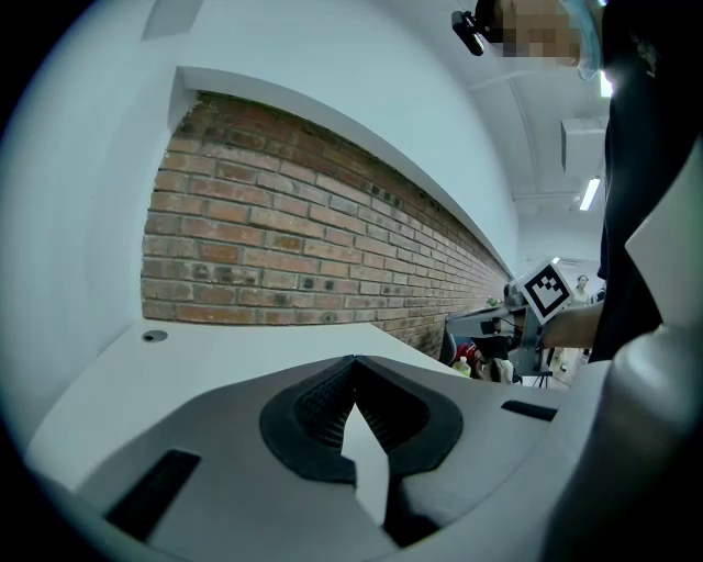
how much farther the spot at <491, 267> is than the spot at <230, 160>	158.4 centimeters
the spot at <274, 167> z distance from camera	43.0 centimeters
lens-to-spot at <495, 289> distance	232.2 centimeters
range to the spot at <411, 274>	85.3 centimeters
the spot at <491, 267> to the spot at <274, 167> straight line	266.7 centimeters
